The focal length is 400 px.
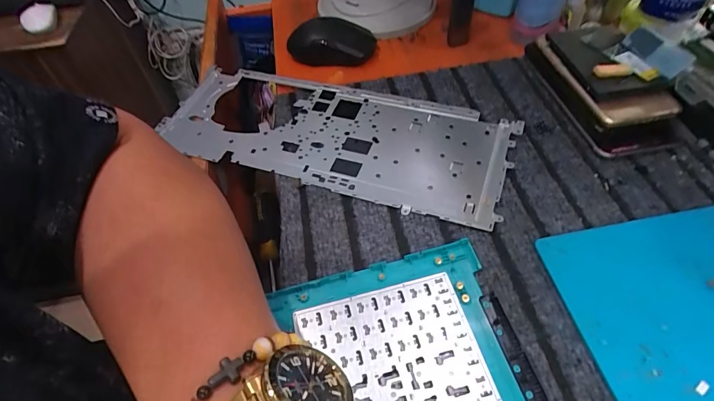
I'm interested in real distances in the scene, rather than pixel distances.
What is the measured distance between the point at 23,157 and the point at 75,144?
1.07 inches

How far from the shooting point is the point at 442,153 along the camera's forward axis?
14.07 inches

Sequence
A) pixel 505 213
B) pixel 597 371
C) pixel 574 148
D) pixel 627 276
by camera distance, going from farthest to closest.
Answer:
1. pixel 574 148
2. pixel 505 213
3. pixel 627 276
4. pixel 597 371

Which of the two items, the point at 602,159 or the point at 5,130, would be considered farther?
the point at 602,159

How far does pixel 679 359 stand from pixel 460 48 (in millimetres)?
375

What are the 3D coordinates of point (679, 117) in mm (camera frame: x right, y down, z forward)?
(279, -71, 348)

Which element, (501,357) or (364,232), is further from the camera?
(364,232)

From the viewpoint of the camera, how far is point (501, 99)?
0.404 m

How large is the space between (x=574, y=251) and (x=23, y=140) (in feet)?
1.156

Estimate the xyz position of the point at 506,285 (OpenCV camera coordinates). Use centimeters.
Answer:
(10.5, 6.0, 28.1)

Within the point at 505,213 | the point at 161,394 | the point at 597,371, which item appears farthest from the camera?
the point at 505,213

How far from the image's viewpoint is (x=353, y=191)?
0.342 metres

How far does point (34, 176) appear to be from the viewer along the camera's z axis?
8.65 inches

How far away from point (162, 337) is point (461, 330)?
17.5 cm

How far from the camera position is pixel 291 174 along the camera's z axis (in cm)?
36.2

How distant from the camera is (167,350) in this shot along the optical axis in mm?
184

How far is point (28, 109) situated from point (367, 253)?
22.8 cm

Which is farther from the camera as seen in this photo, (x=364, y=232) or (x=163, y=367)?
(x=364, y=232)

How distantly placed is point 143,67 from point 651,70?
4.554 feet

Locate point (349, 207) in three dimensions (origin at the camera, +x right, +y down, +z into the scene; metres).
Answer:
(-0.007, 0.005, 0.334)

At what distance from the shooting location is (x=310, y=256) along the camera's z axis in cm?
30.8

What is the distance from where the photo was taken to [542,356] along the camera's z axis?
9.85 inches

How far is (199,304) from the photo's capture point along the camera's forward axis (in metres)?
0.199
